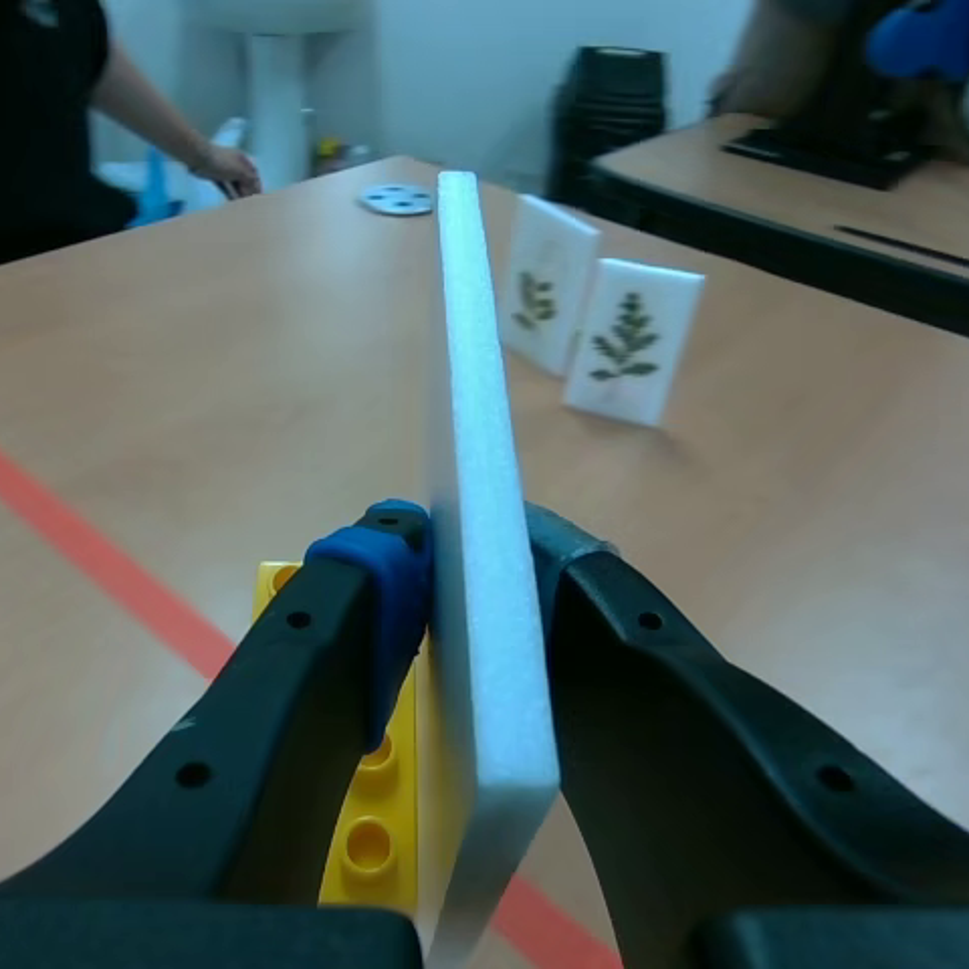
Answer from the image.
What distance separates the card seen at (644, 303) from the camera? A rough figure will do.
The depth is 0.43 m.
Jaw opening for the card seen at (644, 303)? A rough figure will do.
Close to 0.06 m.
